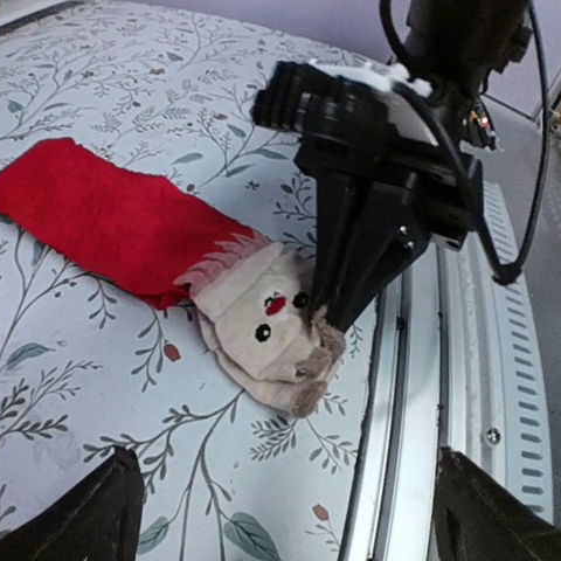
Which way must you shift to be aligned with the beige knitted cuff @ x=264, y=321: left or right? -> Left.
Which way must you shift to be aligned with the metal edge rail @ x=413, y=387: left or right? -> Right.
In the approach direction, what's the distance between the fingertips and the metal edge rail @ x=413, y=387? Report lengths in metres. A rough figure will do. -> 0.10 metres.
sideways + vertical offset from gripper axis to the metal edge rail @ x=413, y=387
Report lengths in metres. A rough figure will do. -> Right 0.07 metres; down 0.06 metres.
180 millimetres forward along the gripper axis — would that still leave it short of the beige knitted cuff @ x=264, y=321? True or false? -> False.
